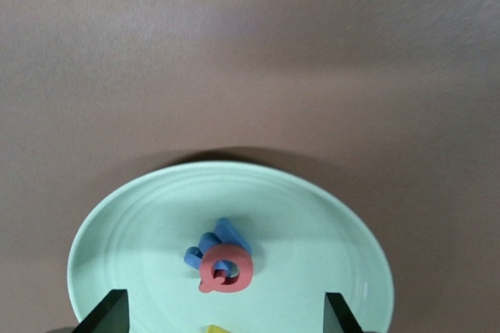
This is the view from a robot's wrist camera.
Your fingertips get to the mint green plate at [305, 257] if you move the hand 4.7 cm to the right, 1.0 cm up and 5.0 cm forward.
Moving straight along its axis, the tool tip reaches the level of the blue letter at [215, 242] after 4.0 cm.
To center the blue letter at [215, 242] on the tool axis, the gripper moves 0.9 cm to the left and 2.3 cm up.
